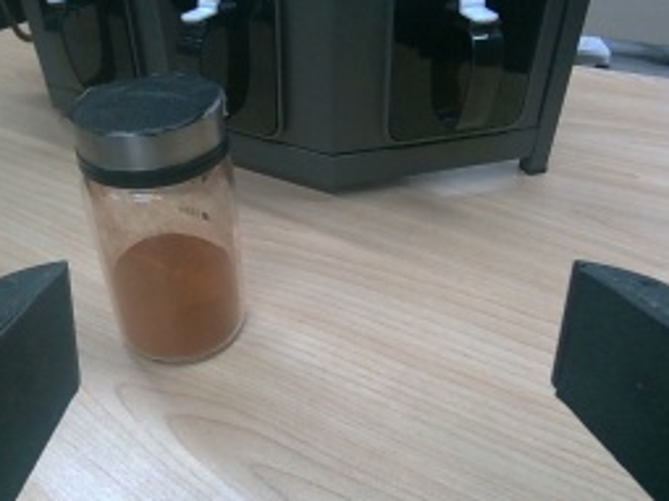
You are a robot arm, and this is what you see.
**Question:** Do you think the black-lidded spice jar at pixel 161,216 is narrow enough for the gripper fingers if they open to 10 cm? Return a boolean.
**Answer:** true

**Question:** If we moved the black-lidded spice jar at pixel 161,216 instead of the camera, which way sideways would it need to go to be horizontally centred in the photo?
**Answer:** right

